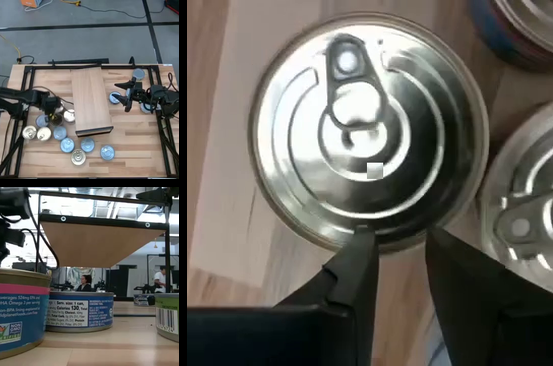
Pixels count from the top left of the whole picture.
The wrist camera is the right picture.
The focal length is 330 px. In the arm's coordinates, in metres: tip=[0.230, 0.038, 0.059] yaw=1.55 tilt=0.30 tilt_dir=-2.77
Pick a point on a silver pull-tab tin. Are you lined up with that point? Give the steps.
Silver pull-tab tin: pixel (367, 128)
Spot straight below the gripper: (402, 228)
Gap right in the picture: about -0.013 m
Gap up in the picture: about 0.041 m
Picture right, in the arm's axes = (cos(yaw), sin(yaw)) = (cos(1.55), sin(1.55)) = (0.021, 1.000)
Picture up, in the arm's axes = (-sin(yaw), cos(yaw)) = (-1.000, 0.021)
Move = gap right * picture right + gap up * picture up = -0.013 * (0.021, 1.000) + 0.041 * (-1.000, 0.021) = (-0.041, -0.012) m
Goal = tip + move = (0.230, 0.038) + (-0.041, -0.012) = (0.189, 0.026) m
Length of the move = sqrt((-0.041)^2 + (-0.012)^2) = 0.043 m
Lined up (within 0.02 m)? 0.043 >= 0.02, so no
